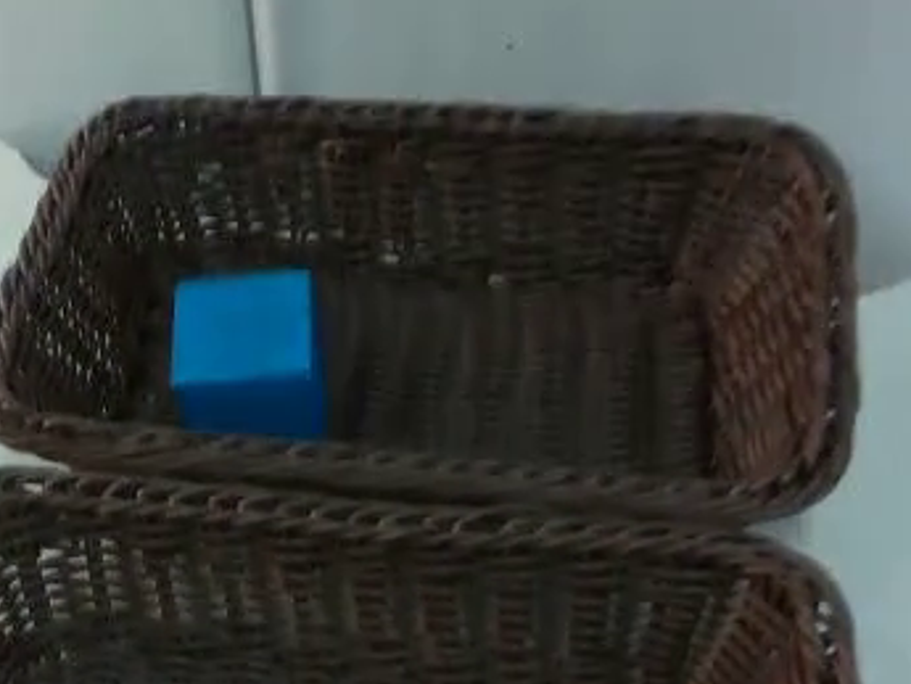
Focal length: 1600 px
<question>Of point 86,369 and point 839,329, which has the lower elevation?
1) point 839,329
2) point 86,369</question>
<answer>2</answer>
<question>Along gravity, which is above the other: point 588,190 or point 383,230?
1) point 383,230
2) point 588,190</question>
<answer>2</answer>
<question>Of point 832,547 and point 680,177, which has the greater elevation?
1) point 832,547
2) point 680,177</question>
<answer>2</answer>
